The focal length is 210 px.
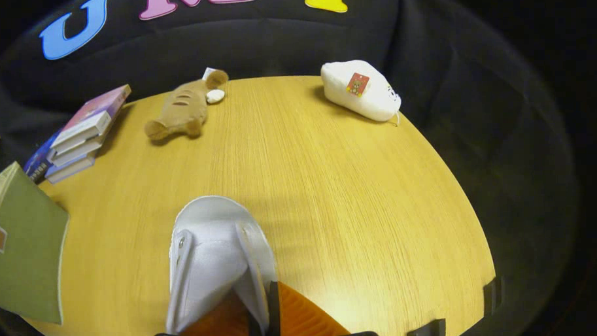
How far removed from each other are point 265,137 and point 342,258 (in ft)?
0.865

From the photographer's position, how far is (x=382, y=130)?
41.1 cm

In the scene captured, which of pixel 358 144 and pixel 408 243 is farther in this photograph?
pixel 358 144

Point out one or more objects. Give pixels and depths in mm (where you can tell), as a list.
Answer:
- white plush toy [360, 89]: 365 mm
- white shoe [213, 250]
- brown plush toy [184, 112]: 354 mm
- green fabric storage box [20, 250]
- wooden table [367, 218]: 268 mm

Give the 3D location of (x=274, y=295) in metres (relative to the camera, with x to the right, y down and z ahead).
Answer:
(-0.012, 0.085, 0.104)

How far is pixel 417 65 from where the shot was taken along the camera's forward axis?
60.7 cm

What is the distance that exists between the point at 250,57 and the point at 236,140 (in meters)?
0.416

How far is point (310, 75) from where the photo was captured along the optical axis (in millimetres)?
696

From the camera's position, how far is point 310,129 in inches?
15.85

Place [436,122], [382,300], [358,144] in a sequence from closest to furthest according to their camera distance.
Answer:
[382,300], [358,144], [436,122]

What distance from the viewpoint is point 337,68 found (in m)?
0.408

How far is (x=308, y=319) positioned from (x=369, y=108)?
1.343 ft

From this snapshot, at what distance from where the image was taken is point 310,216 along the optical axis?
268 mm

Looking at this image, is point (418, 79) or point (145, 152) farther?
point (418, 79)

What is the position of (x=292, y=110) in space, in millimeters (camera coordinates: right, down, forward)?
(-10, -143, 452)

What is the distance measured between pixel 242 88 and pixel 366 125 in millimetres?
342

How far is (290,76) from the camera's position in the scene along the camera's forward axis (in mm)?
623

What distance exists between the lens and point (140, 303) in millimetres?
157
